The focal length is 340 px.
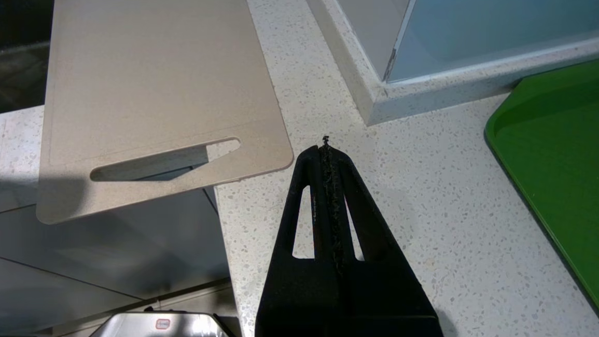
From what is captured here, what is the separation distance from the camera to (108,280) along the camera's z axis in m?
0.688

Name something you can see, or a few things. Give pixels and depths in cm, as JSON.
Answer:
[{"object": "speckled counter", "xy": [424, 214], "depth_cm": 30.9}, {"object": "green tray", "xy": [570, 152], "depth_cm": 34.1}]

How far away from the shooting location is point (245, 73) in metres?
0.385

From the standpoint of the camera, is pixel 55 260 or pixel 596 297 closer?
pixel 596 297

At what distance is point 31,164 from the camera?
335 millimetres

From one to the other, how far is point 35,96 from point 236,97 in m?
0.531

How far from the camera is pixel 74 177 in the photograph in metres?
0.322

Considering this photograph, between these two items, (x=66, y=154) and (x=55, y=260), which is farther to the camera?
(x=55, y=260)

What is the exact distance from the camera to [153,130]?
1.142ft

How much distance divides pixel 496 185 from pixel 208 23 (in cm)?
37.9

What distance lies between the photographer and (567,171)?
13.01 inches

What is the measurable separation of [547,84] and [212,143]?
1.151ft

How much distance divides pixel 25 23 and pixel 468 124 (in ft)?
2.747

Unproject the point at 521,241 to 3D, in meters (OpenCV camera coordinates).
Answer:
(0.195, 0.064, 0.298)

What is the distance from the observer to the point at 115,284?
725 mm

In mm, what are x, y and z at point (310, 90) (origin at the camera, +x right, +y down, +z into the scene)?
(11, -88, 377)

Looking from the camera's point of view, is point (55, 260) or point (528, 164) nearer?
point (528, 164)

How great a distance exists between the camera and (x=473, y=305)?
272mm
